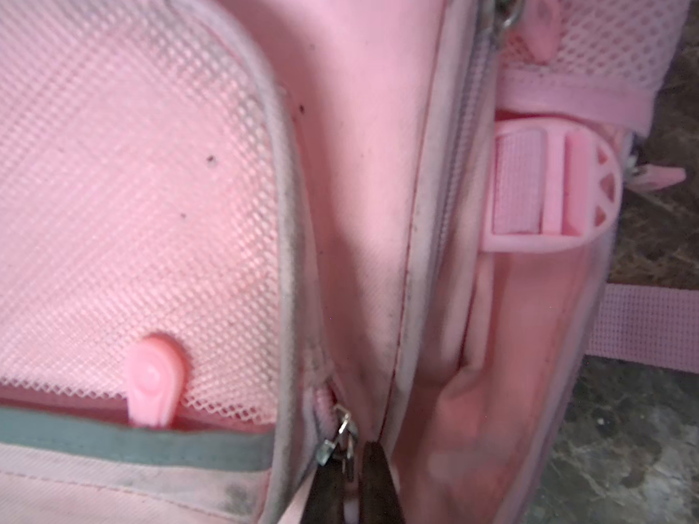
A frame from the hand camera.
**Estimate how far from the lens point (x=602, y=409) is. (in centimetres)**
12.3 centimetres

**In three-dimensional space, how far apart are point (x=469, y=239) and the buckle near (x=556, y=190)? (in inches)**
0.9 inches

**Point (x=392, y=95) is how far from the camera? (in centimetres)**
6.4 centimetres

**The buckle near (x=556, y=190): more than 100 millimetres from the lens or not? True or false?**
False

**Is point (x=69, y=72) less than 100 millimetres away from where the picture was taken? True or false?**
True

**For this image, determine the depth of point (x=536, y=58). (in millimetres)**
74 millimetres

